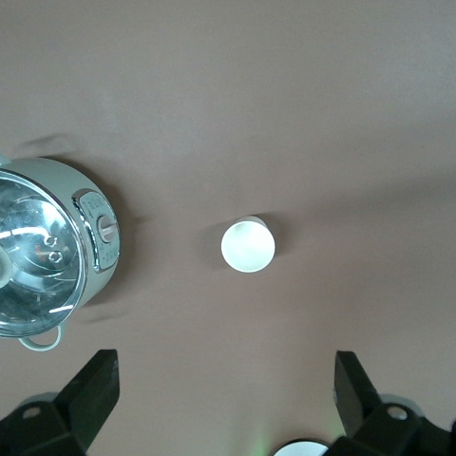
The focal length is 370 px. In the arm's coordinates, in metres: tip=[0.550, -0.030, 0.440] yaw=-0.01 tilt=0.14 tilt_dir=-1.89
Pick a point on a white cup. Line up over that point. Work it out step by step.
White cup: pixel (248, 242)
Spot straight below the gripper: (255, 209)
Offset right in the picture ≈ -0.009 m
Offset up in the picture ≈ -0.036 m
Picture right, in the arm's axes = (cos(yaw), sin(yaw)) = (cos(-0.01), sin(-0.01)) = (1.000, -0.010)
Picture up, in the arm's axes = (-sin(yaw), cos(yaw)) = (0.010, 1.000)
Move = offset right · picture right + offset up · picture up = -0.009 · (1.000, -0.010) + (-0.036) · (0.010, 1.000) = (-0.009, -0.036) m
New position = tip + move = (0.550, -0.030) + (-0.009, -0.036) = (0.541, -0.066) m
Length of the move = √((-0.009)² + (-0.036)²) = 0.037 m
Lined up to begin with (within 0.02 m)? 0.037 ≥ 0.02, so no
